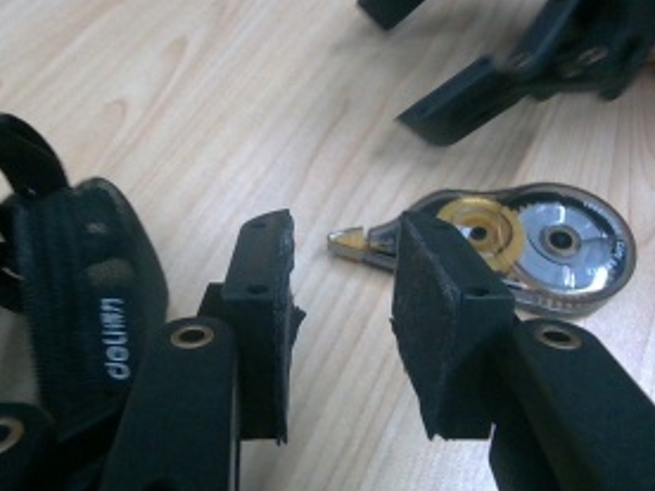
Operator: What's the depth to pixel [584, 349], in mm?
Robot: 73 millimeters.
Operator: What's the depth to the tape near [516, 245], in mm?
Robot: 180 millimeters.
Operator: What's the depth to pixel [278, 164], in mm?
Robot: 214 millimeters.
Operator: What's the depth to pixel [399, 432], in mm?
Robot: 161 millimeters.
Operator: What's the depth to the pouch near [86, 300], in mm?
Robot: 109 millimeters.
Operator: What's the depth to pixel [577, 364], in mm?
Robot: 70 millimeters.
